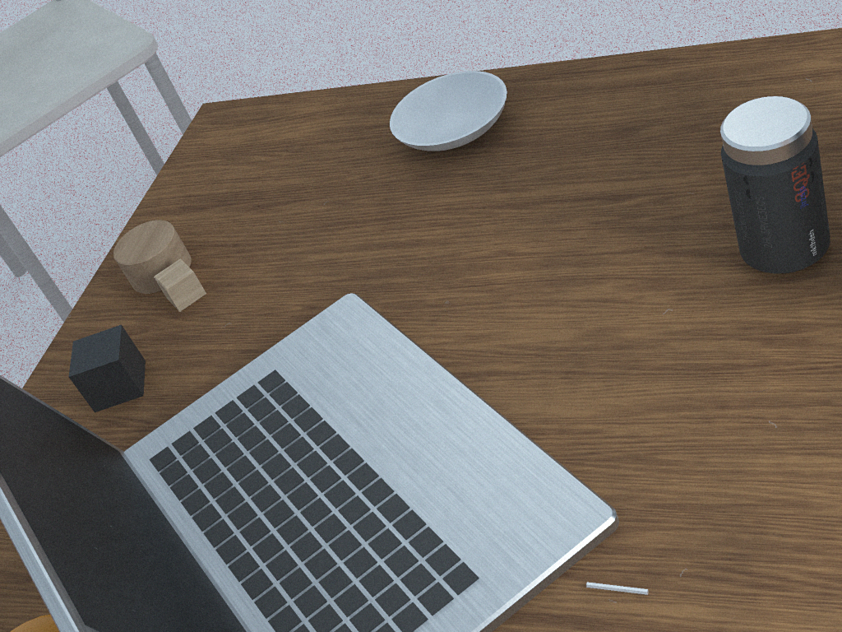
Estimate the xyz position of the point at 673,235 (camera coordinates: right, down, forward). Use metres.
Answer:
(0.184, -0.058, 0.897)

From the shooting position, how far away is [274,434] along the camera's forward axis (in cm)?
86.2

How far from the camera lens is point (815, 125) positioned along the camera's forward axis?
3.069ft

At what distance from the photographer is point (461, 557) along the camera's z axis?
2.408ft

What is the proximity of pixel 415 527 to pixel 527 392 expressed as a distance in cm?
13.0

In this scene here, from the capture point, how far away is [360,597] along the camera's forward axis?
0.735 metres

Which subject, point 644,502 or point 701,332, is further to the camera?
point 701,332

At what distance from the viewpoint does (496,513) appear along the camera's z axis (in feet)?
2.459

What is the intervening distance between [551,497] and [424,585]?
3.66 inches

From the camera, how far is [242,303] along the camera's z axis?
39.47 inches

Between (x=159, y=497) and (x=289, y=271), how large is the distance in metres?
0.239

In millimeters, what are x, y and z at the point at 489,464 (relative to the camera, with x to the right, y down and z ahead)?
(43, 94, 779)

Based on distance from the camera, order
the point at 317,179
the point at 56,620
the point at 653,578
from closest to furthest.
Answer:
the point at 56,620, the point at 653,578, the point at 317,179

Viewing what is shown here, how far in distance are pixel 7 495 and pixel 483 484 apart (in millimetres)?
289

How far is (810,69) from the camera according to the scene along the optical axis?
3.239ft

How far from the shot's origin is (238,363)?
0.949 m

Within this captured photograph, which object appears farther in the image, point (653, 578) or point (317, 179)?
point (317, 179)
